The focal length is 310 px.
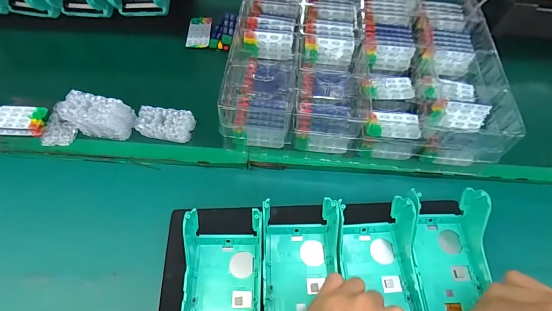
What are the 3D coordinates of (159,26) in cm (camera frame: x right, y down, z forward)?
(-20.5, -22.6, 54.0)

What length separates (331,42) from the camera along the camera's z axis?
41.5 cm

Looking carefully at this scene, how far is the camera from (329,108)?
40.0 cm

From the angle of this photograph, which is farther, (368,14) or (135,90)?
(135,90)

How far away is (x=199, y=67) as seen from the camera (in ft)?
1.902

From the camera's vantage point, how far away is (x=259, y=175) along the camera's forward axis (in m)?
0.426

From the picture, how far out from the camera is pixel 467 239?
349mm

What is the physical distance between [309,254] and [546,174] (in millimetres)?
309

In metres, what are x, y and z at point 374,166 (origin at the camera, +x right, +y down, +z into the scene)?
(0.128, 0.014, 0.397)

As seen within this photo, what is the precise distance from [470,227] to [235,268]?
26.5cm

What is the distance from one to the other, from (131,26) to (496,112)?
1.835ft

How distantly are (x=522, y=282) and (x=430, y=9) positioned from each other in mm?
377

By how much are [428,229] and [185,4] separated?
52.9cm

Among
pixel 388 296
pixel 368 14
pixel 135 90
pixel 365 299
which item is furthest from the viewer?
pixel 135 90

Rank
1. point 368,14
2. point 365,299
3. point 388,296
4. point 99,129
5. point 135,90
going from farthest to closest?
point 135,90, point 368,14, point 99,129, point 388,296, point 365,299

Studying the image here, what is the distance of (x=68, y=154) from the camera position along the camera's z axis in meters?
0.391

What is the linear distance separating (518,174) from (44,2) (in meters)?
0.714

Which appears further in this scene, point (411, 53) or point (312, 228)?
point (411, 53)

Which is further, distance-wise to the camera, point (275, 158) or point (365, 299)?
point (275, 158)

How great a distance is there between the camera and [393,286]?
1.069 feet

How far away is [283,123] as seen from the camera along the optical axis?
1.257ft

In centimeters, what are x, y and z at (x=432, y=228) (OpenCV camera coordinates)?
(18.2, 8.5, 35.8)

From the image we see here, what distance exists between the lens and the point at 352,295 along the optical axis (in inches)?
9.78
